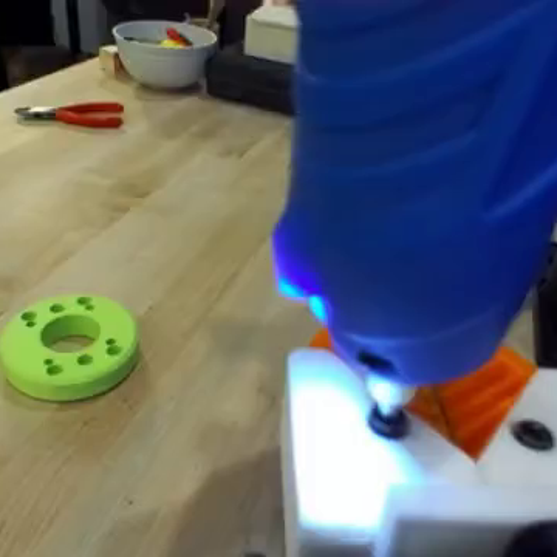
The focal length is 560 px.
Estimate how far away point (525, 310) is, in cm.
48.7
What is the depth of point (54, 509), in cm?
29.6
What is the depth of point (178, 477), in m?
0.318
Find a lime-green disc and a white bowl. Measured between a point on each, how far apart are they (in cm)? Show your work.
Lime-green disc: at (65, 373), depth ≈ 34.6 cm
White bowl: at (164, 68), depth ≈ 80.0 cm
Gap across the image ≈ 36.1 cm
Depth gap = 80.0 − 34.6 = 45.4 cm
Straight-line distance = √(gap across the image² + depth gap²) = √(36.1² + 45.4²) = 58.0 cm
